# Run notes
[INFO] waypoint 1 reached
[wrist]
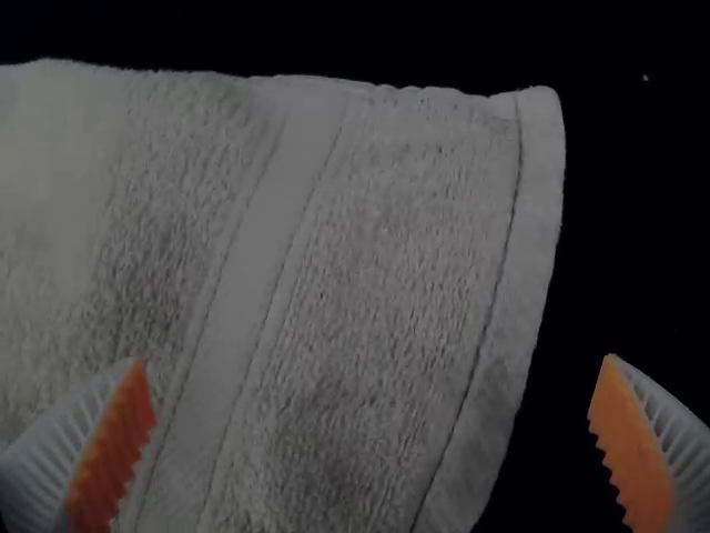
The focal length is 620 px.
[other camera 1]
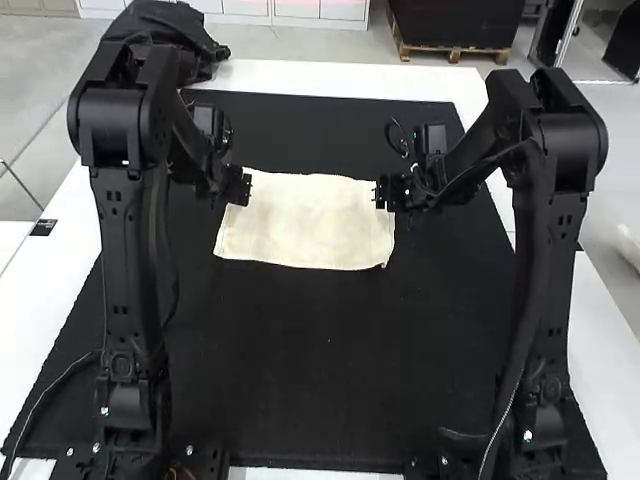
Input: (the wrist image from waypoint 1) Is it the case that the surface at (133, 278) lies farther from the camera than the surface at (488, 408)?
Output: Yep
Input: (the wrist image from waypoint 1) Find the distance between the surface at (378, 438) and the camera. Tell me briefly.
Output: Roughly 6 inches.
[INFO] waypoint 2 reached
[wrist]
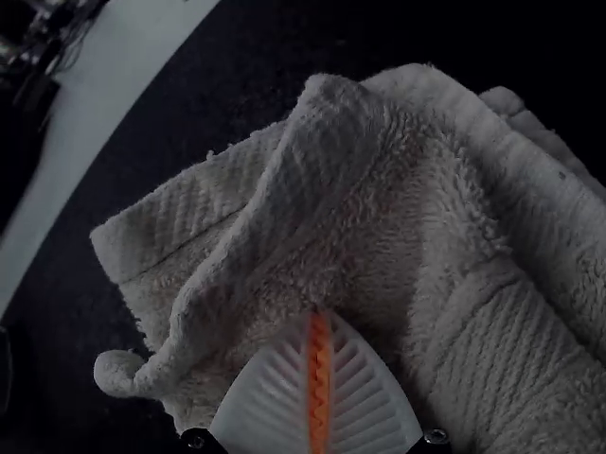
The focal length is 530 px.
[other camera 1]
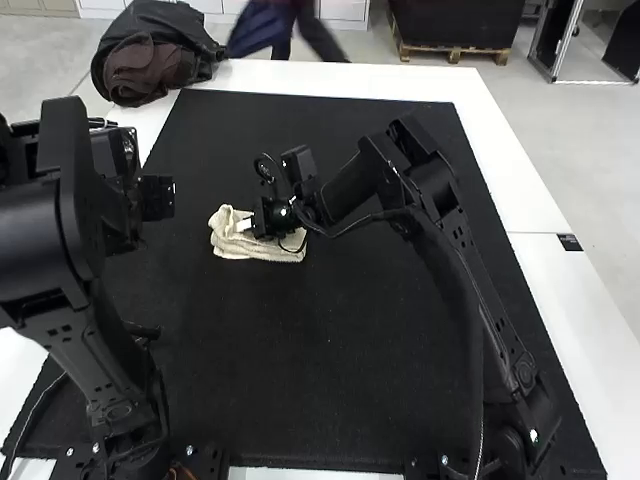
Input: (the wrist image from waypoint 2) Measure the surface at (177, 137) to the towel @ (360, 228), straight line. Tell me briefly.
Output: Roughly 7 inches in a straight line.
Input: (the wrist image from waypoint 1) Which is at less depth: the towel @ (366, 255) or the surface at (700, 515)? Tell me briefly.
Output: The surface at (700, 515).
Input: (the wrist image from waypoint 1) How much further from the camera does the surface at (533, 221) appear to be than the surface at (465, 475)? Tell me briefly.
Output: I'd say 1 inch.
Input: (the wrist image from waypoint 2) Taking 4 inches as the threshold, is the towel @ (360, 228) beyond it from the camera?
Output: Yep
